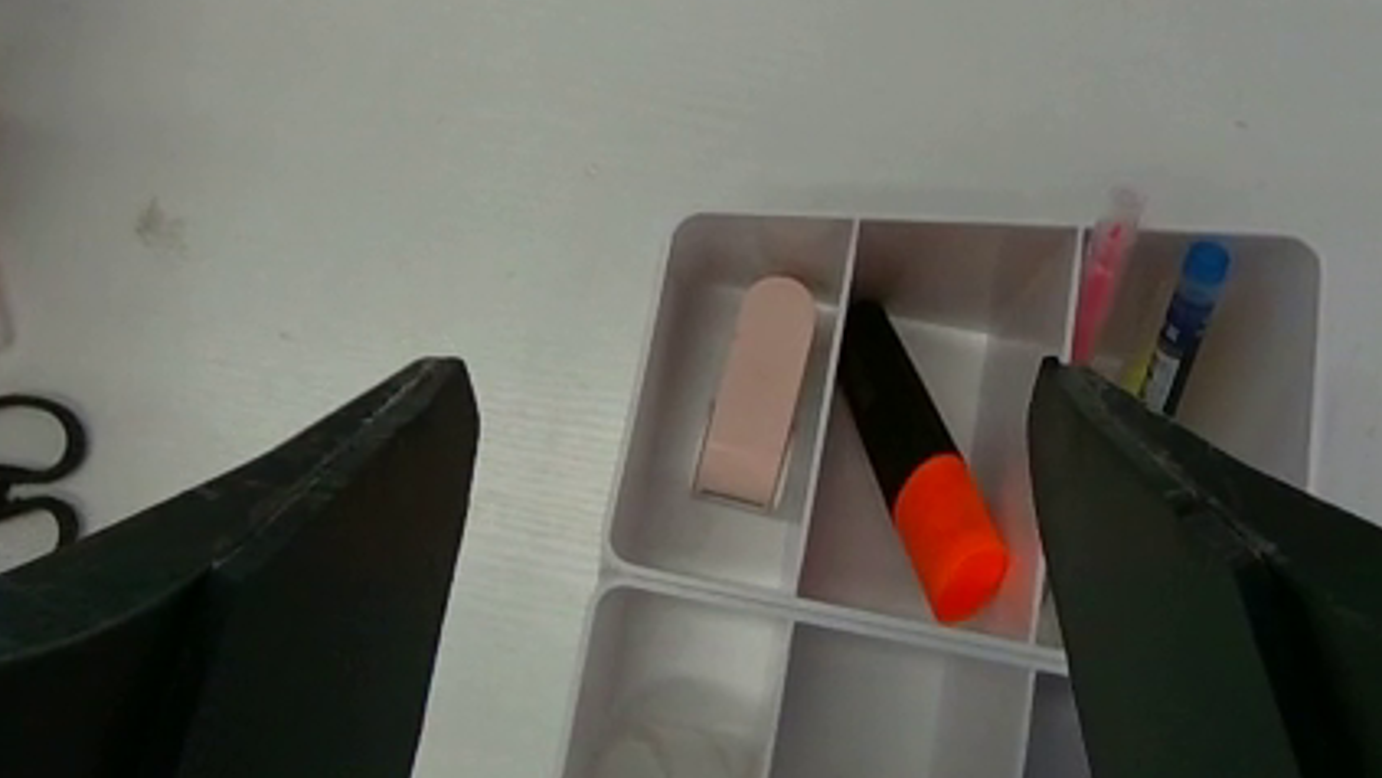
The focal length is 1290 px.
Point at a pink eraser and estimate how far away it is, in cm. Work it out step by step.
Location: (772, 338)
Endpoints: (732, 502), (787, 280)
Apparent size = sqrt((787 - 732)^2 + (502 - 280)^2) = 229 px
Real size: about 6.3 cm
Depth = focal length * real size / apparent size = 1290 * 6.3 / 229 = 35.5 cm
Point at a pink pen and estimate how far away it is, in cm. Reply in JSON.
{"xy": [1115, 233], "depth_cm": 28.5}
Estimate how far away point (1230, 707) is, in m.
0.085
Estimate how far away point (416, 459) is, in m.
0.127
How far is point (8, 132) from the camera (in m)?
0.420
